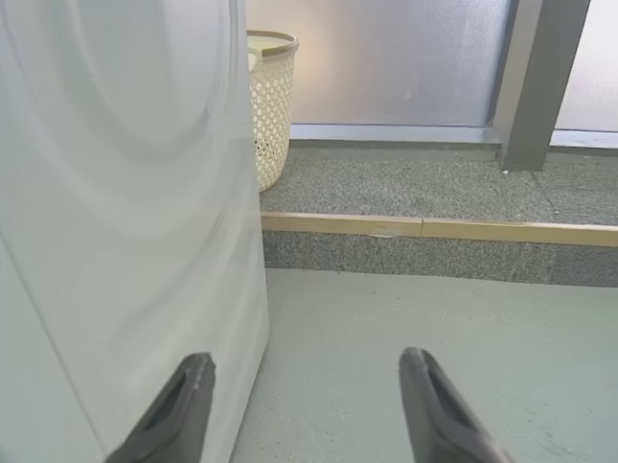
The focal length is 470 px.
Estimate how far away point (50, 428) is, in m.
0.225
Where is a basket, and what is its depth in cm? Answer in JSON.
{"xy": [276, 111], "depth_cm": 81.0}
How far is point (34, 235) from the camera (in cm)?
20.4
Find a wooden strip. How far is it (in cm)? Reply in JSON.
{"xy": [387, 226], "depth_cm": 84.5}
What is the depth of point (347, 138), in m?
1.042
